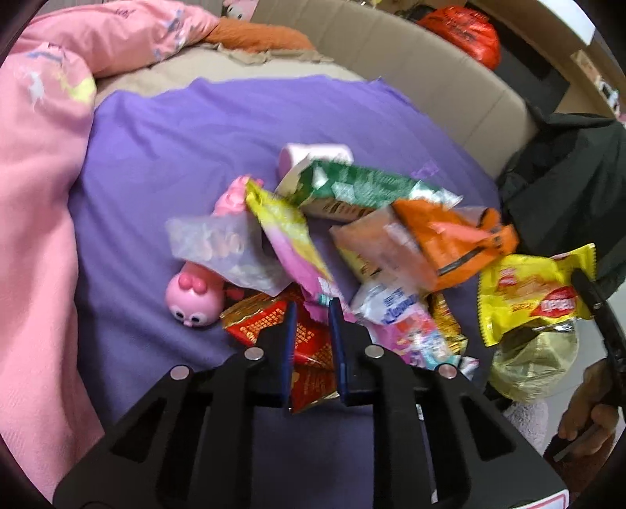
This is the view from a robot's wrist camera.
Question: What's the distance from my viewpoint to the spot at column 286, row 150? Answer in millimetres. Answer in JSON.
Answer: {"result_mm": 225}

Question: How far apart, point to point, are the spot at column 198, row 310 and the purple blanket at column 176, row 149? Answer in millimetres. Answer in JSON.
Answer: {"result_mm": 180}

Question: Which is the more faraway one, the pink toy at column 192, row 294 or the purple blanket at column 176, row 149? Answer in JSON.
Answer: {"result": "purple blanket"}

Question: which of the green carton at column 352, row 188 and the orange wrapper at column 450, row 235 does the camera see from farther away
Answer in JSON.
Answer: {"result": "green carton"}

Question: Along the viewing direction, how far away is the spot at column 487, row 220? Answer in millimetres. Answer in JSON.
Answer: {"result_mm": 143}

Question: Is the spot at column 468, row 228 nearer than 90mm to the camera or not? Answer in JSON.
Answer: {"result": false}

